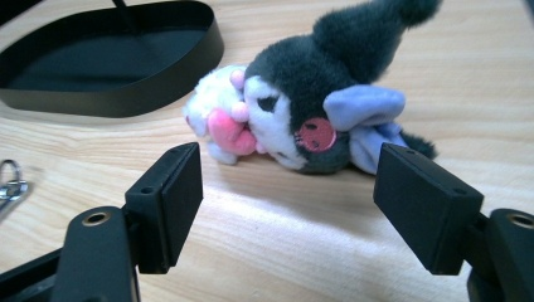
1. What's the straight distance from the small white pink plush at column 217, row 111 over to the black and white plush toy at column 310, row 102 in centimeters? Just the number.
5.2
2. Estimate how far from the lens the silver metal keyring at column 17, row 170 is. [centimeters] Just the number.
20.8
